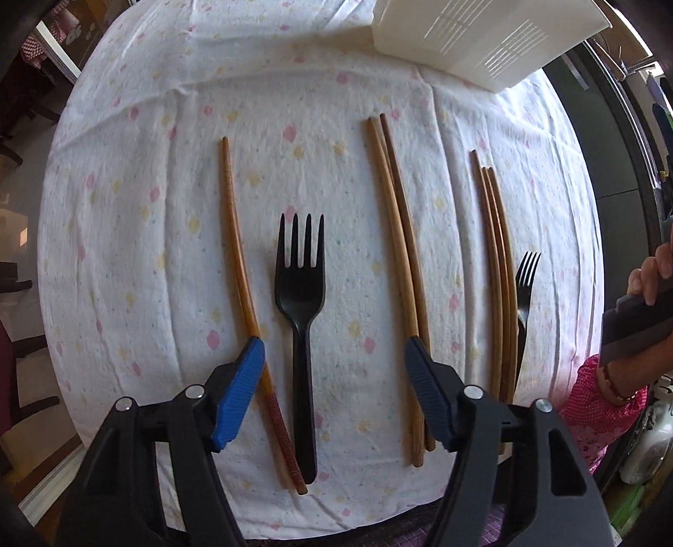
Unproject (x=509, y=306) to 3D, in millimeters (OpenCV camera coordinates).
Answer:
(127, 23, 159)

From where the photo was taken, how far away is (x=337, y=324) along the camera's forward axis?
0.14m

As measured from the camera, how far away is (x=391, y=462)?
0.474 feet

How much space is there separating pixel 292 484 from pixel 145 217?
0.19 m

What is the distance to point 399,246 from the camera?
0.14 metres

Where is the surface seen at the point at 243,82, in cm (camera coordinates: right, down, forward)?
(-6.1, -12.6, 12.8)

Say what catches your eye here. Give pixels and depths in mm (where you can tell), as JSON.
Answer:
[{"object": "tabletop cloth", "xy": [138, 219], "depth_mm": 117}, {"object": "single chopstick", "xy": [239, 269], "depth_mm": 128}, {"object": "fork", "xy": [300, 294], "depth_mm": 133}, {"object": "white slotted utensil bin", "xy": [484, 36]}]

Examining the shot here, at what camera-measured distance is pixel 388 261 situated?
5.71 inches

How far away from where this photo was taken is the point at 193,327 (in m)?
0.12

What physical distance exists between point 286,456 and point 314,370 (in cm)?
6.1

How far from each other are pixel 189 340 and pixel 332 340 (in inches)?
3.14

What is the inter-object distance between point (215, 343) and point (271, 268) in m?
0.05

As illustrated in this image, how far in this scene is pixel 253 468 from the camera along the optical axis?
0.414 ft

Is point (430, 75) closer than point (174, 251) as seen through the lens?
No

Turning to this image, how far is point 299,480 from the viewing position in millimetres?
128

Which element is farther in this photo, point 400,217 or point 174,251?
point 400,217

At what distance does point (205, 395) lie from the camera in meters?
0.07
